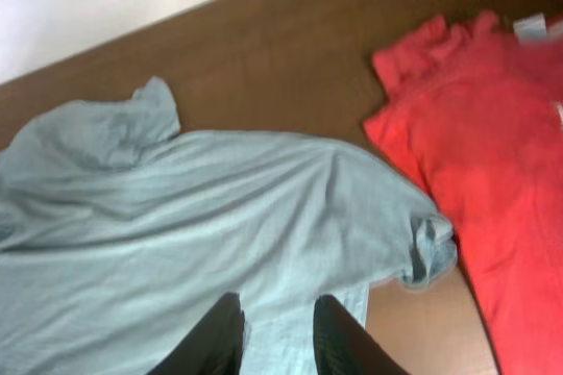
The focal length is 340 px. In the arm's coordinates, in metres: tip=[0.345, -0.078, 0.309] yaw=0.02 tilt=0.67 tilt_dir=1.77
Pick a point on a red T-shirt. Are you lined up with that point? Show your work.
Red T-shirt: at (491, 128)
Where the gripper would land if lowered vertically: (315, 277)
Offset right in the image ≈ 0.209 m
Offset up in the image ≈ 0.170 m
Image right, in the arm's axes = (cos(yaw), sin(yaw)) = (cos(0.02), sin(0.02)) = (1.000, 0.020)
Image up, in the arm's axes = (-sin(yaw), cos(yaw)) = (-0.020, 1.000)
Move = offset right × image right + offset up × image up = 0.209 × (1.000, 0.020) + 0.170 × (-0.020, 1.000) = (0.206, 0.174) m
New position = tip + move = (0.345, -0.078) + (0.206, 0.174) = (0.551, 0.096) m
Length of the move = √(0.206² + 0.174²) = 0.270 m
Lined up (within 0.02 m)? 0.270 ≥ 0.02, so no
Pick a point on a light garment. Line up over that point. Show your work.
Light garment: at (125, 219)
Where the gripper would land if lowered vertically: (315, 277)
Offset right in the image ≈ -0.251 m
Offset up in the image ≈ 0.072 m
Image right, in the arm's axes = (cos(yaw), sin(yaw)) = (cos(0.02), sin(0.02)) = (1.000, 0.020)
Image up, in the arm's axes = (-sin(yaw), cos(yaw)) = (-0.020, 1.000)
Move = offset right × image right + offset up × image up = -0.251 × (1.000, 0.020) + 0.072 × (-0.020, 1.000) = (-0.252, 0.067) m
New position = tip + move = (0.345, -0.078) + (-0.252, 0.067) = (0.093, -0.011) m
Length of the move = √((-0.252)² + 0.067²) = 0.261 m
Lined up already (within 0.02 m)? 0.261 ≥ 0.02, so no
